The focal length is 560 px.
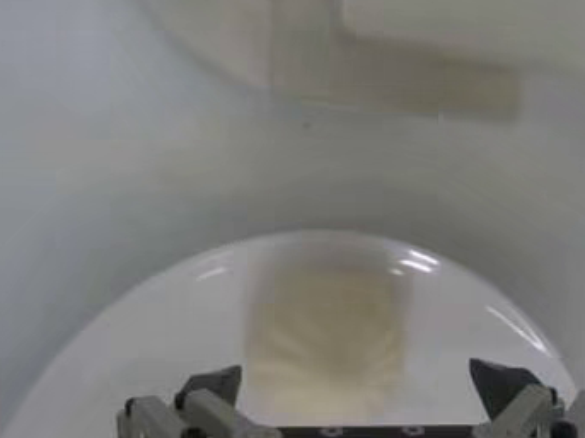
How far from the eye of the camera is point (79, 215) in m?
0.284

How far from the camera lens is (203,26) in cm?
30.1

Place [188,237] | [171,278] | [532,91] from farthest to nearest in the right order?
[532,91], [188,237], [171,278]

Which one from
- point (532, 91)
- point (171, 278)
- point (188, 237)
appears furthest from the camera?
point (532, 91)

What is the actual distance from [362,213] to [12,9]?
0.202 meters

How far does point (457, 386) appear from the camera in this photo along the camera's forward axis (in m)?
0.288

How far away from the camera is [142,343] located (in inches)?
10.43

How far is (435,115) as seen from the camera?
1.029 feet

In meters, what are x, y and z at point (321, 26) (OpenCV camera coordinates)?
(0.016, -0.104, 0.308)

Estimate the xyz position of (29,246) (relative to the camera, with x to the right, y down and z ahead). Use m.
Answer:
(-0.126, 0.013, 0.280)

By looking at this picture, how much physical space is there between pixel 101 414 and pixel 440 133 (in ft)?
0.743

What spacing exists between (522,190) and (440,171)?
5.1 centimetres

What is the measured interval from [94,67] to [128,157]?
0.048m

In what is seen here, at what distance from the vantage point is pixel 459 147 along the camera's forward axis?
313mm

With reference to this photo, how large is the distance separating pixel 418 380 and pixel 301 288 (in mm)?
80

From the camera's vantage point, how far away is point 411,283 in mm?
285

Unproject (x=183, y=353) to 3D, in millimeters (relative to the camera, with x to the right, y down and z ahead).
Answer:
(-52, 65, 271)

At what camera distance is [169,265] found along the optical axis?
0.941 ft

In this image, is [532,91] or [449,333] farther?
[532,91]

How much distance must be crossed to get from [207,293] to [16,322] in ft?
0.305

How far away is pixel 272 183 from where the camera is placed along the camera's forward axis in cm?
29.8

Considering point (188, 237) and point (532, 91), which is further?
point (532, 91)

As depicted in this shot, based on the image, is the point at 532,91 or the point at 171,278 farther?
the point at 532,91
